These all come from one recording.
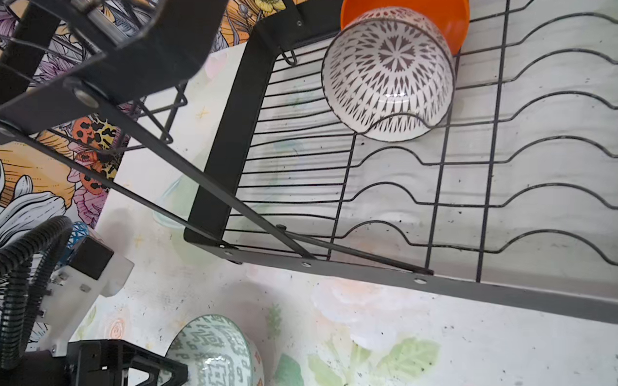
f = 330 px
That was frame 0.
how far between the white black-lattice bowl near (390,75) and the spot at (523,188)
Approximately 155 mm
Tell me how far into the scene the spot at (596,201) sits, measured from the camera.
Approximately 230 mm
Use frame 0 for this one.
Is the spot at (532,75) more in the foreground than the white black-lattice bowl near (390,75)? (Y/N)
Y
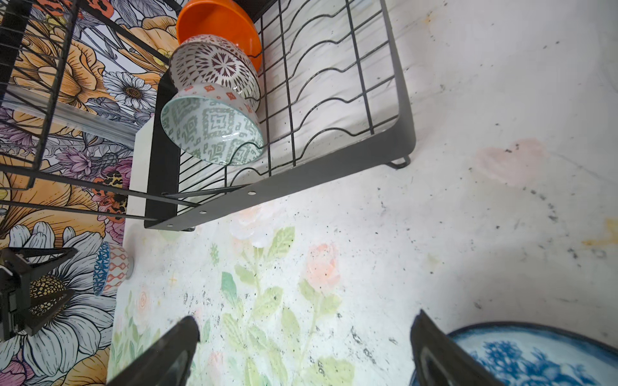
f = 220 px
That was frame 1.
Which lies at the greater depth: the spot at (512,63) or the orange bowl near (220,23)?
The orange bowl near (220,23)
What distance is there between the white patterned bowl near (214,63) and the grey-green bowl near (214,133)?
Approximately 90 mm
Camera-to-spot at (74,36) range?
Approximately 434 mm
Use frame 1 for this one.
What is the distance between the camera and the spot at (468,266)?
Approximately 161 mm
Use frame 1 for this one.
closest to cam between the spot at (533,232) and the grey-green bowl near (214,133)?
The spot at (533,232)
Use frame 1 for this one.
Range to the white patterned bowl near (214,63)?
Approximately 303 mm
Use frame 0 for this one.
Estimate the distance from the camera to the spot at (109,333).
Approximately 458 mm
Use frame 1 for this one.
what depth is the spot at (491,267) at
Approximately 154 mm
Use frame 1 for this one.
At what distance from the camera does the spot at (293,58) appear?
Approximately 278 mm
